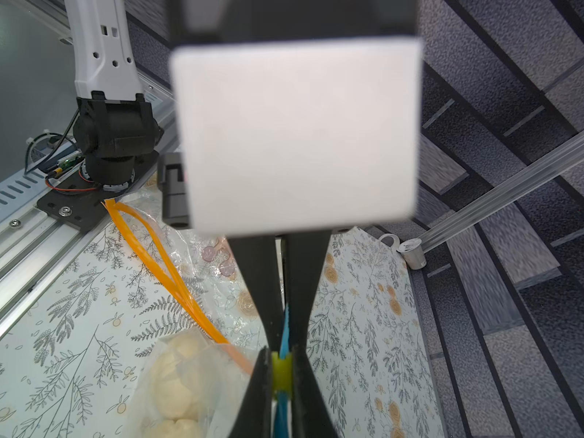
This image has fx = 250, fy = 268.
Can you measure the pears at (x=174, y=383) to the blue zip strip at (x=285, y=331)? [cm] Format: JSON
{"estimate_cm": 24.7}
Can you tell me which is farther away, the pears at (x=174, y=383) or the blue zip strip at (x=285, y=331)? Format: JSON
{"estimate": "pears"}
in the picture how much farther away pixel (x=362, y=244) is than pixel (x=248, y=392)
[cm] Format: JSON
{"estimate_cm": 64.0}
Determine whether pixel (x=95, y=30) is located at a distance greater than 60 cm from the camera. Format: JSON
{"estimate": false}
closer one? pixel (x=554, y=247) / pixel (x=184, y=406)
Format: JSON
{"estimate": "pixel (x=184, y=406)"}
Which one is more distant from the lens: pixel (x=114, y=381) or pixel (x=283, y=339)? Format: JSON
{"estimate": "pixel (x=114, y=381)"}
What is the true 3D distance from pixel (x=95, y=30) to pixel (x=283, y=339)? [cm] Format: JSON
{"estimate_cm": 35.5}
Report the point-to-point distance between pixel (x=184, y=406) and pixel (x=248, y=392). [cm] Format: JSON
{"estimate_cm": 26.7}
